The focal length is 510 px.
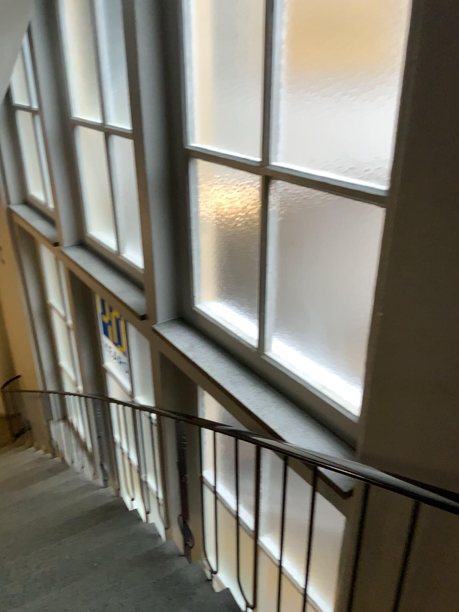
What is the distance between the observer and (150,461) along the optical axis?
3.37 m

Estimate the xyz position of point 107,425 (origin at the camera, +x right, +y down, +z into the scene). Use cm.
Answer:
(-98, 102, 411)

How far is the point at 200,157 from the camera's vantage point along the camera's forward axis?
2.44 metres

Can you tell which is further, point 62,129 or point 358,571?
point 62,129

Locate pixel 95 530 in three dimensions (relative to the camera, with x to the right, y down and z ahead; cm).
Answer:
(-87, 152, 332)

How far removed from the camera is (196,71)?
2.45 m

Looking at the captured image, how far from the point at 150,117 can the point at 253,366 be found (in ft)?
4.36

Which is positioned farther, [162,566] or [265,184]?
[162,566]

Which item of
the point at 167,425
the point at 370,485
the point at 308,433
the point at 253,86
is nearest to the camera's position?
the point at 370,485

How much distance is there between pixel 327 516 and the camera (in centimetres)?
218

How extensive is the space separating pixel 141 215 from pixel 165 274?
357 millimetres

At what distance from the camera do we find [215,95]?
253cm

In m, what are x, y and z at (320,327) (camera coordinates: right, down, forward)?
(0.37, 0.11, 2.04)

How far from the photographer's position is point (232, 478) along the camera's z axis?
3.13m

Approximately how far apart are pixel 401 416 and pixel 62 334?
3932 mm

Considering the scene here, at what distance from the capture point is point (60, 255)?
426 centimetres

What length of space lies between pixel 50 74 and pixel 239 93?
1.90 meters

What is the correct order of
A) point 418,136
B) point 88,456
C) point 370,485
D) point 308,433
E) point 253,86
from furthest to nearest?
point 88,456, point 253,86, point 308,433, point 370,485, point 418,136

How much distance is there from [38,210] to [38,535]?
2709 mm

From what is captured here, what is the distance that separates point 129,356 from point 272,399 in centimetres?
208

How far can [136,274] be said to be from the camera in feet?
11.7

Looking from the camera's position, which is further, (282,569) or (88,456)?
(88,456)

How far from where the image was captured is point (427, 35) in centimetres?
112
